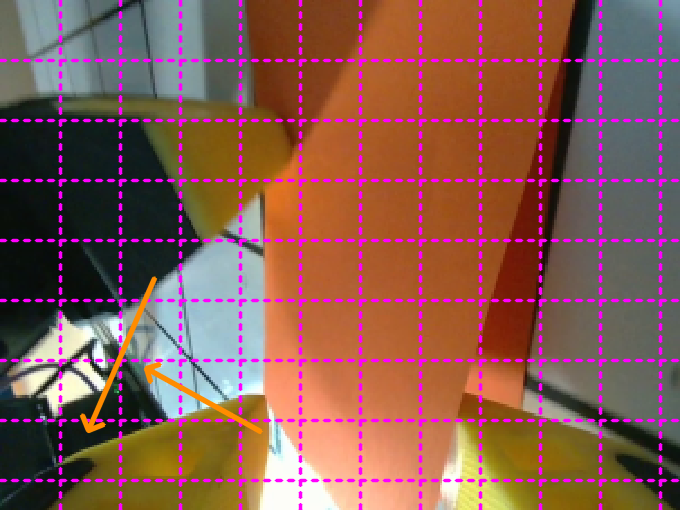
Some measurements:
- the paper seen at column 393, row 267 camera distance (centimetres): 10.4
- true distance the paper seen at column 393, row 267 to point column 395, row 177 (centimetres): 2.2
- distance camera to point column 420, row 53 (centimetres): 8.6
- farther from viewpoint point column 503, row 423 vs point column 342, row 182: point column 342, row 182
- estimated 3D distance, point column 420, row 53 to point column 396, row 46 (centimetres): 0.7
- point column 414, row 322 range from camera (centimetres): 10.2
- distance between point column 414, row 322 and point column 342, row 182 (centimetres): 4.1
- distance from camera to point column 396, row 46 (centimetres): 9.1
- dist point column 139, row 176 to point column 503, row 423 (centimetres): 9.8
